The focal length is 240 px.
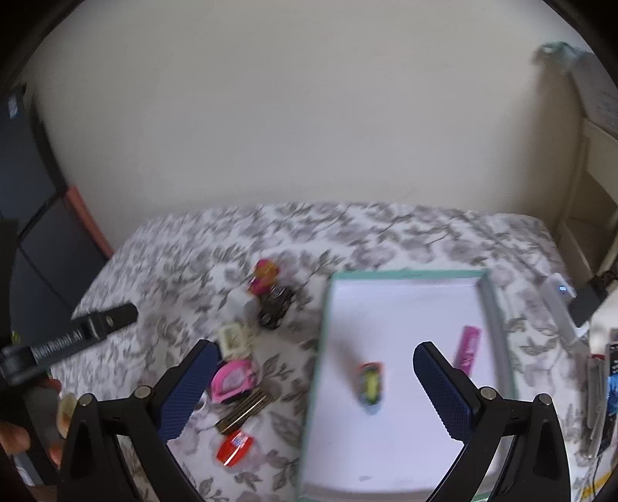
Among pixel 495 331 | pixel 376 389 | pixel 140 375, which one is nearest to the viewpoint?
pixel 376 389

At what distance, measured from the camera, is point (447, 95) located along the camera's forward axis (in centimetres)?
29.0

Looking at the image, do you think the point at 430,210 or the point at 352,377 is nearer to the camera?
the point at 352,377

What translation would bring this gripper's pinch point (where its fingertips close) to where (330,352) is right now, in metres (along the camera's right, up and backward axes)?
(0.019, -0.063, -0.155)

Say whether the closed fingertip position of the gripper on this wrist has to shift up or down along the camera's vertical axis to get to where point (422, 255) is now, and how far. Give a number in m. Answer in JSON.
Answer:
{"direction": "up", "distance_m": 0.064}

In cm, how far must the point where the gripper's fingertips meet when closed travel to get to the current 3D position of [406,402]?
17.3

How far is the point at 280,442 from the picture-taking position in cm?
21.8

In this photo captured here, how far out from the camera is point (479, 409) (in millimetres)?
55

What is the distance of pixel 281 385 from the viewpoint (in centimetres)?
26.8

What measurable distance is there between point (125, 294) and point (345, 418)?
581mm

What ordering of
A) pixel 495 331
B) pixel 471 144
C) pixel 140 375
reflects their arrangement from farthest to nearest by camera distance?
1. pixel 471 144
2. pixel 140 375
3. pixel 495 331

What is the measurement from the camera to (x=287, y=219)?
0.506 meters

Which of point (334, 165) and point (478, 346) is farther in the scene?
point (334, 165)

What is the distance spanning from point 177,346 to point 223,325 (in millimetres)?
112

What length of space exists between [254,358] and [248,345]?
0.020 metres

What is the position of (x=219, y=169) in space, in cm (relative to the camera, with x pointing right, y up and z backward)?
(-24.7, 27.3, -55.3)

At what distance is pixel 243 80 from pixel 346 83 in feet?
0.729

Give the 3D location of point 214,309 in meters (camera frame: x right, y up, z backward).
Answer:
(-0.167, -0.062, -0.376)

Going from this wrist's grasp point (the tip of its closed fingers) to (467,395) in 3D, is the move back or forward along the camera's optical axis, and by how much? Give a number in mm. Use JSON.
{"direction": "back", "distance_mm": 67}

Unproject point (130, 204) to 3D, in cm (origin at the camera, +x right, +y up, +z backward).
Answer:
(-79.8, 29.8, -77.9)

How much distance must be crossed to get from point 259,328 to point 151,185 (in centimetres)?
71.3

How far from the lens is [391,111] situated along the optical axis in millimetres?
350

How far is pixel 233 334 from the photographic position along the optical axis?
30.7cm

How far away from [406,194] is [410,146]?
106mm

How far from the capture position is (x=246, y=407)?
237 millimetres

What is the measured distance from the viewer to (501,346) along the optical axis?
0.215 meters

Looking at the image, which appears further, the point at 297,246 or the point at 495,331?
the point at 297,246
